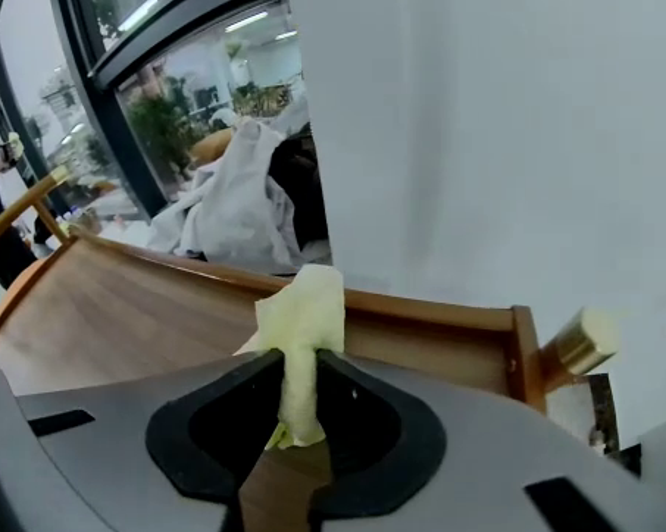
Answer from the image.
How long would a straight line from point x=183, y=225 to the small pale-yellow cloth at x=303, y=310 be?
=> 22 inches or so.
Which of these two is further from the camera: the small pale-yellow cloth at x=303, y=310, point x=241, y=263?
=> Point x=241, y=263, by depth.
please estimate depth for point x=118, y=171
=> It's roughly 24 inches from the lens.
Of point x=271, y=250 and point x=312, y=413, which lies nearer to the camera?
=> Pretty sure it's point x=312, y=413.
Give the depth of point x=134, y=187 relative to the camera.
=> Its depth is about 27 inches.
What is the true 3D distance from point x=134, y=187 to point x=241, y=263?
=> Just about 32 inches.
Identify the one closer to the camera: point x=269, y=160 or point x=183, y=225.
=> Point x=269, y=160 is nearer.
